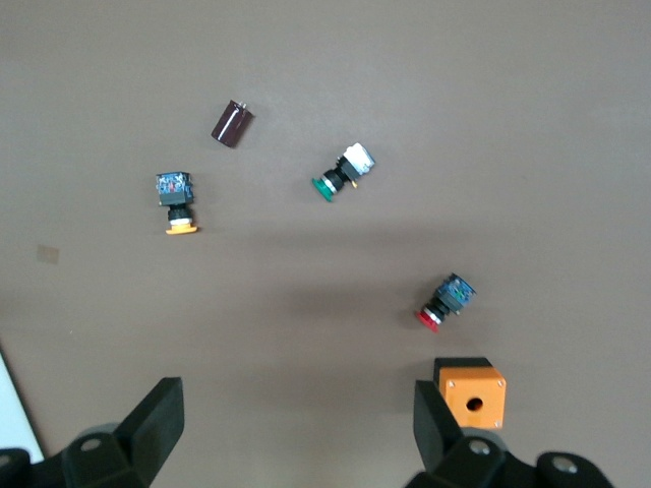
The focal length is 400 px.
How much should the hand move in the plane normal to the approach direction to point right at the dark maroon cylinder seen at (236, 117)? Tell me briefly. The gripper should go 0.098 m left and 0.179 m up.
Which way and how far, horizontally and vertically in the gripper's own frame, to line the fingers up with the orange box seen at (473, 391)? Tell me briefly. It's 0.203 m right and 0.170 m down.
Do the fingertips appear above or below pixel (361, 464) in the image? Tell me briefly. The fingertips appear above pixel (361, 464) in the image.
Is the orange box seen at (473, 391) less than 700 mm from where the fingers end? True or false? True.
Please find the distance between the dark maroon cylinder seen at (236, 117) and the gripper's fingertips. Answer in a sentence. The gap from the gripper tips to the dark maroon cylinder seen at (236, 117) is around 0.398 m.
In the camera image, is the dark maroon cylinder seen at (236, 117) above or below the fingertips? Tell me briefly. The dark maroon cylinder seen at (236, 117) appears above the fingertips in the camera image.
